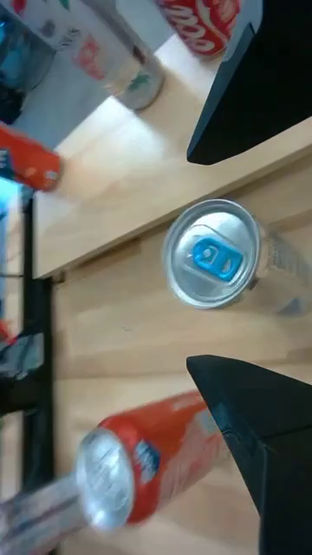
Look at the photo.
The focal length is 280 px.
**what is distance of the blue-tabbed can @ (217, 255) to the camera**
It's about 132 millimetres away.

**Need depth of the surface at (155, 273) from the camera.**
It's about 327 millimetres away.

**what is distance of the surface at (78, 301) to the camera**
The depth is 419 millimetres.

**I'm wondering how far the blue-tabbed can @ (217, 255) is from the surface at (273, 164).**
About 124 millimetres apart.

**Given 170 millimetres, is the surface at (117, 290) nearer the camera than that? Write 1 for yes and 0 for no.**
0

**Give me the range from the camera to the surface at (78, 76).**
Roughly 2169 millimetres from the viewpoint.

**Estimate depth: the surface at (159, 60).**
Around 300 millimetres.

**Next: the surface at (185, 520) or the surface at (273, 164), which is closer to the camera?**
The surface at (273, 164) is closest.

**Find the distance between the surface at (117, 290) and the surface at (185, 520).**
It comes to 249 millimetres.

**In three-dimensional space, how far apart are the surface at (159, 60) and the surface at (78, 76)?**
Around 2375 millimetres.

